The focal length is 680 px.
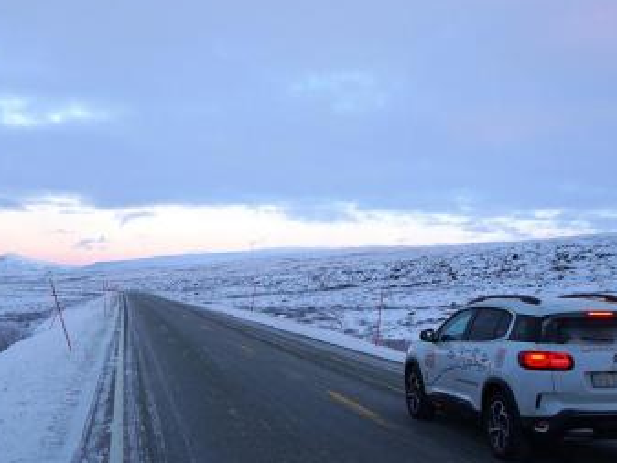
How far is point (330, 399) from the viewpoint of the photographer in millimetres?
11891

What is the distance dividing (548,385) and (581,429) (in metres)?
0.53

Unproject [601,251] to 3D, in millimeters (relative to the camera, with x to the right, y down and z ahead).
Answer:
(26076, 1627, 65383)

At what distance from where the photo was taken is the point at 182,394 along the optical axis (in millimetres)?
12314

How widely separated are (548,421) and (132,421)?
18.0 ft

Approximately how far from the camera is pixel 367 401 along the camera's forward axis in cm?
1191

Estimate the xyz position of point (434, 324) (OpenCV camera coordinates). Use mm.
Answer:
(4779, 3568, 27543)

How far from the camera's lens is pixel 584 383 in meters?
7.96

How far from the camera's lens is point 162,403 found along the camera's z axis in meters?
11.4

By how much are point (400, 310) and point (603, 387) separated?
28.1 m

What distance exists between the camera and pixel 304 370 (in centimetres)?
1553

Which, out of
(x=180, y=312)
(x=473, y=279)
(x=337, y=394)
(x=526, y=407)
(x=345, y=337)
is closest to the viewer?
(x=526, y=407)

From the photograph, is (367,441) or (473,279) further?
(473,279)

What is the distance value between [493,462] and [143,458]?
3979mm

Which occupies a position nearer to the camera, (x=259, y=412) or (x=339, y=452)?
(x=339, y=452)

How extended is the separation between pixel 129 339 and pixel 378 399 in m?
13.4

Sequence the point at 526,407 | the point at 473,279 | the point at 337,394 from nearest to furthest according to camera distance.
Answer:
the point at 526,407 < the point at 337,394 < the point at 473,279

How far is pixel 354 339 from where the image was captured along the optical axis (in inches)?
947

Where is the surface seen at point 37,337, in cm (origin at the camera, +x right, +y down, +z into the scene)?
(-1045, 412, 2543)

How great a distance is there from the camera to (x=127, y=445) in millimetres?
8373

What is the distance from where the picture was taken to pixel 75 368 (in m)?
15.6

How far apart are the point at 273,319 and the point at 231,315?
481cm

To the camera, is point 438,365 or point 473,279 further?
point 473,279
